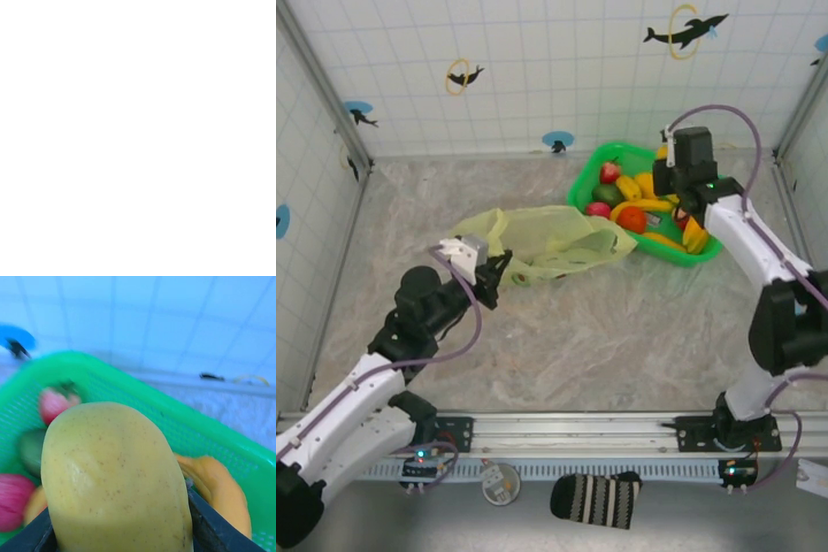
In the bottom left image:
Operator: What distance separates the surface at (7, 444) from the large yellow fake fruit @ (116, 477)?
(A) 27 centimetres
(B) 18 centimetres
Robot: (A)
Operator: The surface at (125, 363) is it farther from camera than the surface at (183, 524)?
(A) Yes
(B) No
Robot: (A)
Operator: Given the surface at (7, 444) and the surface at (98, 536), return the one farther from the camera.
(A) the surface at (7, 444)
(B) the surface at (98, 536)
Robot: (A)
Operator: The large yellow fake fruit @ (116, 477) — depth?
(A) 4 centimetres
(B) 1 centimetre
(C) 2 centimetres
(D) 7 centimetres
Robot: (D)
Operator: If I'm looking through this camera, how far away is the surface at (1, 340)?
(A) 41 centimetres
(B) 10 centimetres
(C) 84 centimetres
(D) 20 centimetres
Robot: (A)
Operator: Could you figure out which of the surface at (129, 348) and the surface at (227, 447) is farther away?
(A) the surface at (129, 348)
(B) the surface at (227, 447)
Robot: (A)
